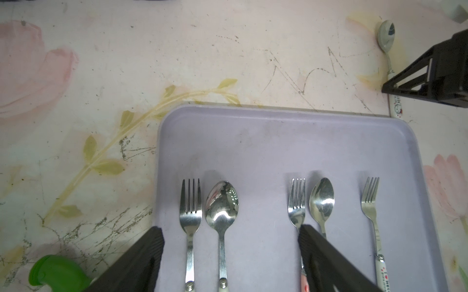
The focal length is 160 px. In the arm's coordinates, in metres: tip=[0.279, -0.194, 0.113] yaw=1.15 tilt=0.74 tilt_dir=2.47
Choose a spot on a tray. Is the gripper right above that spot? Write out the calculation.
Tray: pixel (252, 147)
Going straight down, the gripper lands at: (215, 213)
Gap right in the picture: about 0.048 m
Gap up in the picture: about 0.071 m
Picture right, in the arm's axes = (cos(yaw), sin(yaw)) = (cos(1.15), sin(1.15)) = (0.408, 0.913)
Picture up, in the arm's axes = (-sin(yaw), cos(yaw)) = (-0.913, 0.408)
Move = gap right * picture right + gap up * picture up = 0.048 * (0.408, 0.913) + 0.071 * (-0.913, 0.408) = (-0.045, 0.073) m
Target = tip + move = (0.279, -0.194) + (-0.045, 0.073) = (0.234, -0.121) m
Length of the move = sqrt((-0.045)^2 + 0.073^2) = 0.086 m
Lined up (within 0.02 m)? 0.086 >= 0.02, so no
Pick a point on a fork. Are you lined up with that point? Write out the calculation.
Fork: pixel (369, 194)
Going straight down, the gripper lands at: (215, 213)
Gap right in the picture: about 0.224 m
Gap up in the picture: about 0.015 m
Picture right, in the arm's axes = (cos(yaw), sin(yaw)) = (cos(1.15), sin(1.15)) = (0.408, 0.913)
Picture up, in the arm's axes = (-sin(yaw), cos(yaw)) = (-0.913, 0.408)
Move = gap right * picture right + gap up * picture up = 0.224 * (0.408, 0.913) + 0.015 * (-0.913, 0.408) = (0.078, 0.211) m
Target = tip + move = (0.279, -0.194) + (0.078, 0.211) = (0.357, 0.017) m
Length of the move = sqrt(0.078^2 + 0.211^2) = 0.225 m
Lined up (within 0.02 m)? 0.225 >= 0.02, so no
